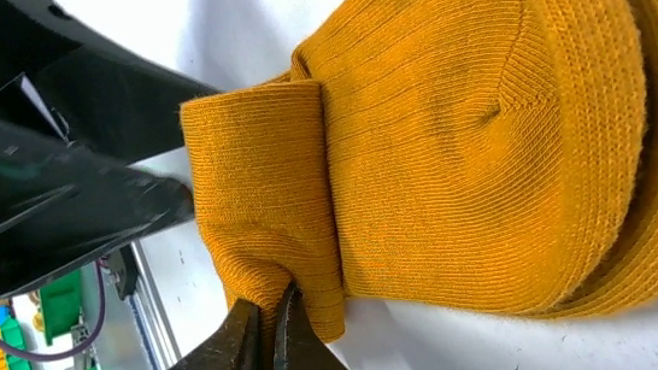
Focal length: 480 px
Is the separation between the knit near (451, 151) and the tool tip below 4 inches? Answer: yes
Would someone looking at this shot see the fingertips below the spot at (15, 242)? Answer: yes
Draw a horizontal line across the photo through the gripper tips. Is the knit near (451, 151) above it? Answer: yes
